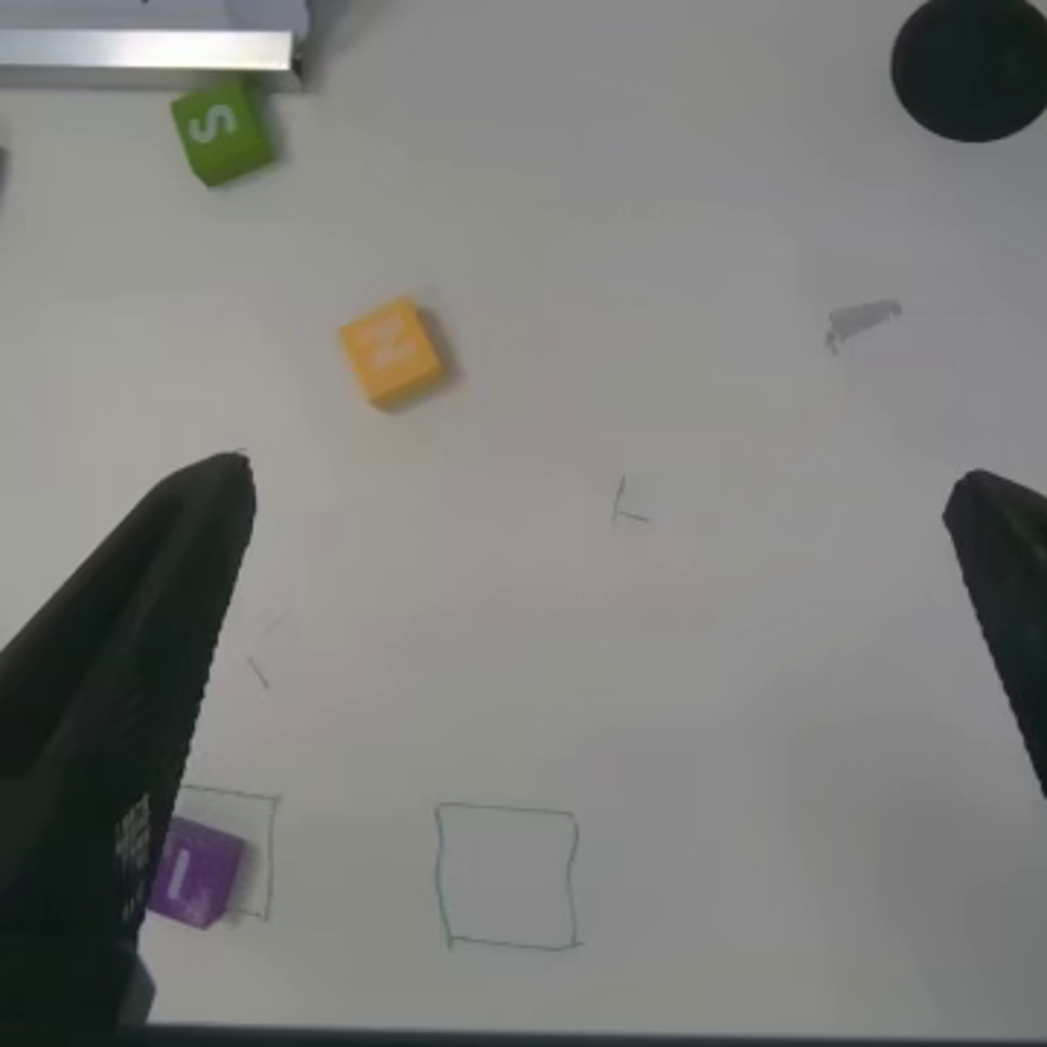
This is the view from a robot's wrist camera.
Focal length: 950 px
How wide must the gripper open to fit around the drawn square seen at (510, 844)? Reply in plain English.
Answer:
4.7cm
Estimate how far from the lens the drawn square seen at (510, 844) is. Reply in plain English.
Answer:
Roughly 33.2cm.
